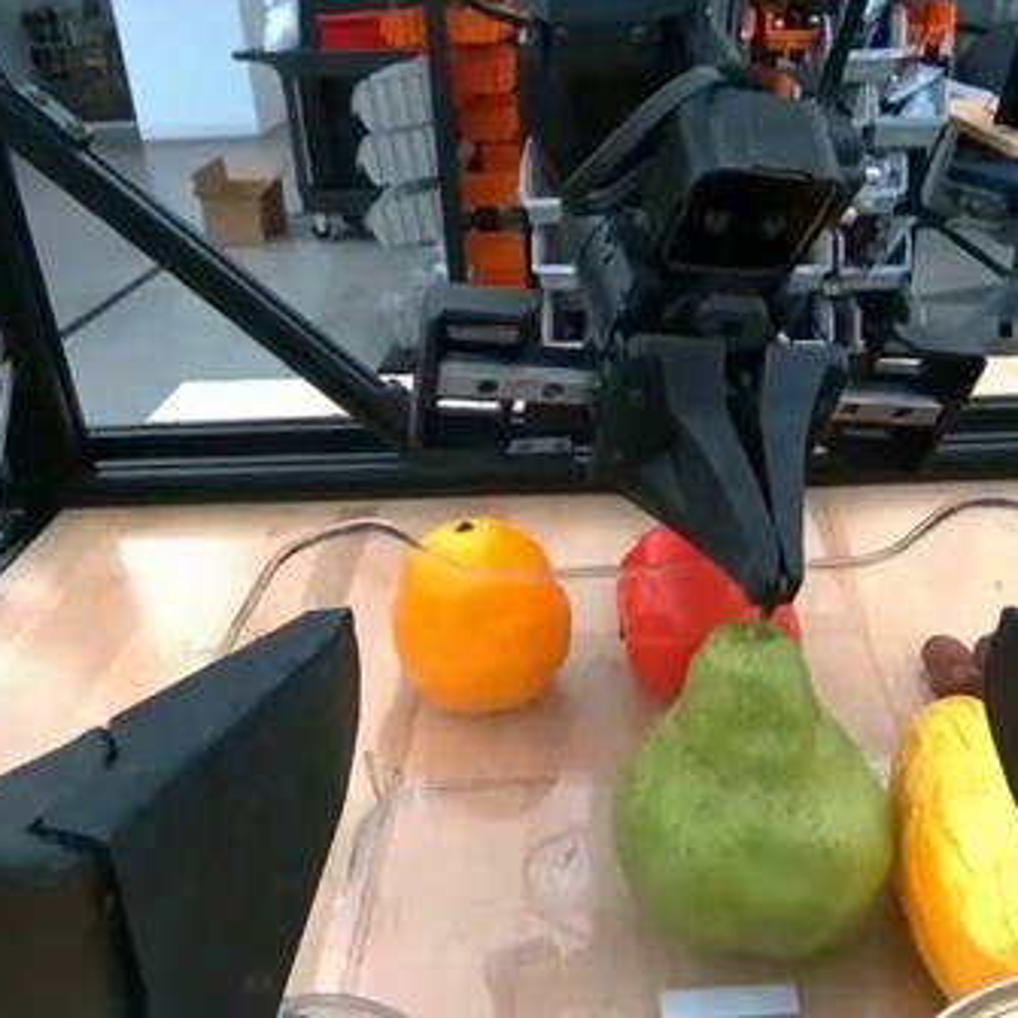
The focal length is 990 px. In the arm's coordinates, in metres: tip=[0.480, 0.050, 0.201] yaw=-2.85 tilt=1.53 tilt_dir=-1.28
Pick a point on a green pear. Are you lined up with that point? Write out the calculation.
Green pear: at (752, 791)
Where the gripper would land if it went straight down: below the image
Offset right in the image ~ 0.030 m
Offset up in the image ~ 0.121 m
Image right, in the arm's axes = (cos(yaw), sin(yaw)) = (cos(-2.85), sin(-2.85)) = (-0.958, -0.287)
Image up, in the arm's axes = (-sin(yaw), cos(yaw)) = (0.287, -0.958)
Move = offset right * image right + offset up * image up = 0.030 * (-0.958, -0.287) + 0.121 * (0.287, -0.958) = (0.006, -0.125) m
New position = tip + move = (0.480, 0.050) + (0.006, -0.125) = (0.486, -0.075) m
Distance to move = sqrt(0.006**2 + (-0.125)**2) = 0.125 m
Lined up (within 0.02 m)? 0.125 >= 0.02, so no
